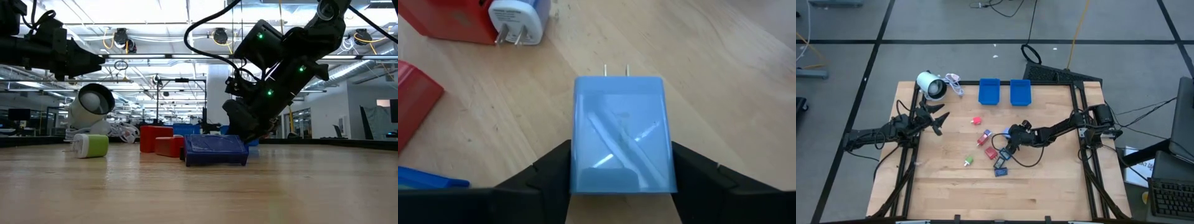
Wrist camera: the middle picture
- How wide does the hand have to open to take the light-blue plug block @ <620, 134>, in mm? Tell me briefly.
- In reality, the light-blue plug block @ <620, 134> is 42 mm wide.
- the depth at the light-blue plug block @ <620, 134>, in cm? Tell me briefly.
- From the viewpoint of this photo, the light-blue plug block @ <620, 134> is 8.8 cm away.
